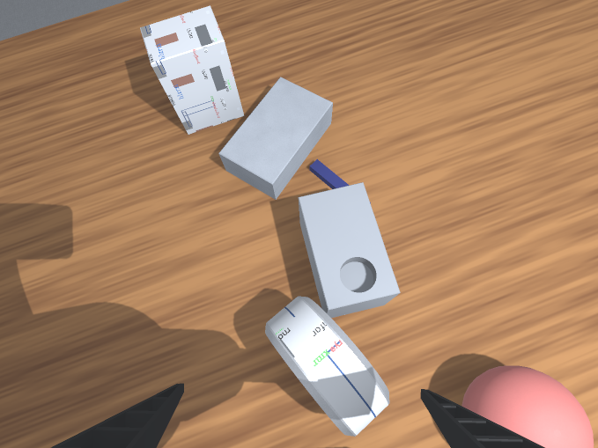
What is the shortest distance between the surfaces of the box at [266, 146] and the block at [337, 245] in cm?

3

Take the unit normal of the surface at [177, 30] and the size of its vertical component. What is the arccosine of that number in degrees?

0

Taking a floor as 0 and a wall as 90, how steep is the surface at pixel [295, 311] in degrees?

53

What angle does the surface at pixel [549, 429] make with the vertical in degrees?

81

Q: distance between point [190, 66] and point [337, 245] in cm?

18

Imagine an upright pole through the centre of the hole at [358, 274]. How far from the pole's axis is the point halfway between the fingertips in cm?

7

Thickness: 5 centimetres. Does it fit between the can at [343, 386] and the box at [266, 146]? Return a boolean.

true

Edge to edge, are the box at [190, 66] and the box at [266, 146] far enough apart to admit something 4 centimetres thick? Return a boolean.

false

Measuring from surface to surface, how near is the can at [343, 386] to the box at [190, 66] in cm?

19

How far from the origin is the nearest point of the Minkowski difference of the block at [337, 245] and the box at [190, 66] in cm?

12

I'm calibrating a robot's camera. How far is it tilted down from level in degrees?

69

